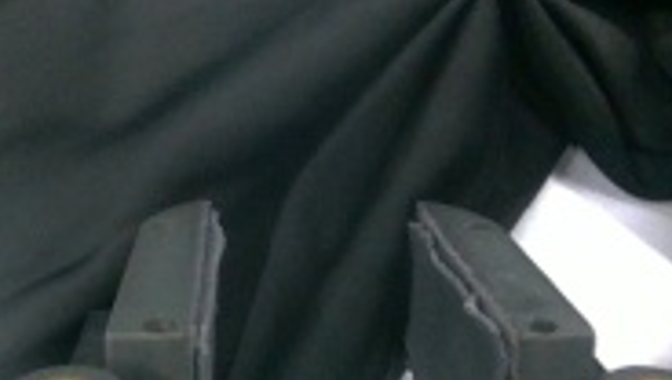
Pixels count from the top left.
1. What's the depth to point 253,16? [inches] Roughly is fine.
6 inches
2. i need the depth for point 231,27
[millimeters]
139 millimeters
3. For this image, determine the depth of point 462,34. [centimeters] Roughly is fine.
13 centimeters
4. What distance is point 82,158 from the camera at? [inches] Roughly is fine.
5 inches
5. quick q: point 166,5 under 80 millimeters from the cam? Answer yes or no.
No
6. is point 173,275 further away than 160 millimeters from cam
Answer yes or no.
No
